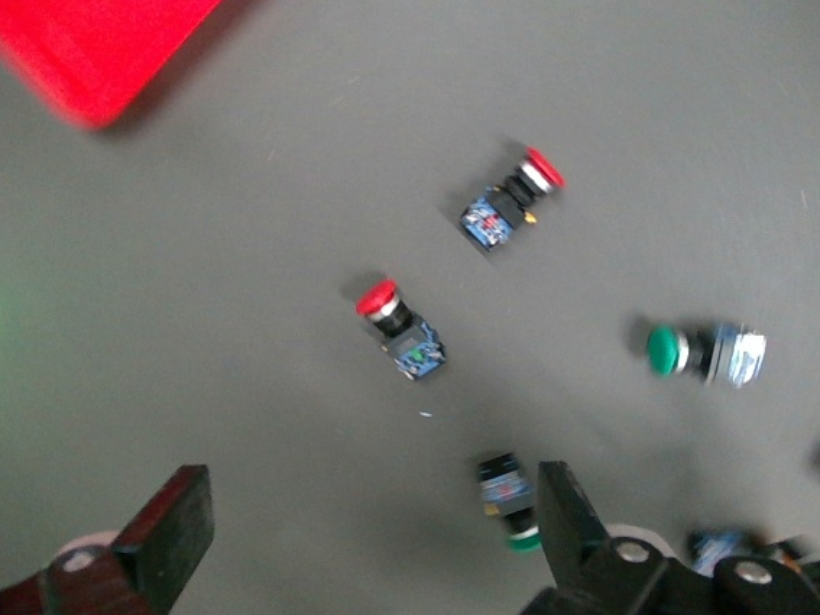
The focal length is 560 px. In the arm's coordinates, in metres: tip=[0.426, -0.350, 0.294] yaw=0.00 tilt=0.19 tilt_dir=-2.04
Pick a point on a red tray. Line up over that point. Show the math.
Red tray: at (84, 13)
Spot straight below the gripper: (431, 269)
Error right in the image ≈ -0.260 m
Error up in the image ≈ 0.201 m
Image right, in the arm's axes = (cos(yaw), sin(yaw)) = (cos(0.00), sin(0.00)) = (1.000, 0.000)
Image up, in the arm's axes = (-sin(yaw), cos(yaw)) = (0.000, 1.000)
Move = error right × image right + error up × image up = -0.260 × (1.000, 0.000) + 0.201 × (0.000, 1.000) = (-0.260, 0.201) m
New position = tip + move = (0.426, -0.350) + (-0.260, 0.201) = (0.166, -0.149) m
Length of the move = √((-0.260)² + 0.201²) = 0.329 m
Lined up before moving (within 0.02 m)? 0.329 ≥ 0.02, so no
